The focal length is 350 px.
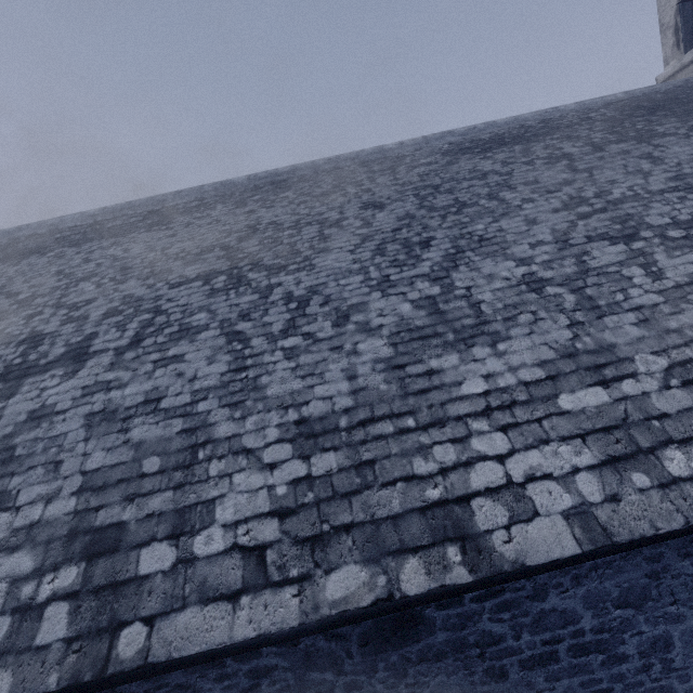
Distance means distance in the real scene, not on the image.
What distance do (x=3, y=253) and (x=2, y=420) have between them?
19.6ft

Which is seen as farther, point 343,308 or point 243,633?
point 343,308

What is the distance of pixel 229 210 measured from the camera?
317 inches

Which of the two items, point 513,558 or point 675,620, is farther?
point 675,620

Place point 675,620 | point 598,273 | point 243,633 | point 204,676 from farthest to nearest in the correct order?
point 598,273 > point 675,620 > point 204,676 > point 243,633

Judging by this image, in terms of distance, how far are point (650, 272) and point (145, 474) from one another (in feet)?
23.3

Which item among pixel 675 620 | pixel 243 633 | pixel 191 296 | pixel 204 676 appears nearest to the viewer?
pixel 243 633

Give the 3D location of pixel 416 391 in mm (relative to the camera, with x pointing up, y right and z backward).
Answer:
(-540, 839, -4160)

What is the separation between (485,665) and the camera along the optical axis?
3238 mm

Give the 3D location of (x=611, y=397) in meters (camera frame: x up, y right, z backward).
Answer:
(-0.57, 2.91, -3.81)

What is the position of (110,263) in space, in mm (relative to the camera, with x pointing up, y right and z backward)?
(1720, -4891, -7195)

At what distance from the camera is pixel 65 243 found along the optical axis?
821 centimetres

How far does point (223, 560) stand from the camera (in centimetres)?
327

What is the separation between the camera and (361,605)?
9.51ft

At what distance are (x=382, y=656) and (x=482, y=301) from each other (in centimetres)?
423

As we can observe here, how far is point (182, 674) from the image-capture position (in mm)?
3070

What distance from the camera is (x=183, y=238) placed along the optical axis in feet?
24.4

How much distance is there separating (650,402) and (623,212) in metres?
3.81

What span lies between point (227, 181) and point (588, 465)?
9.24 metres

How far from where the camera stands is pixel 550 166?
7137 mm

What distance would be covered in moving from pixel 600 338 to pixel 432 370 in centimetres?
213

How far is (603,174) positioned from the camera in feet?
21.8

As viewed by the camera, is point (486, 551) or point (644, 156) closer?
point (486, 551)
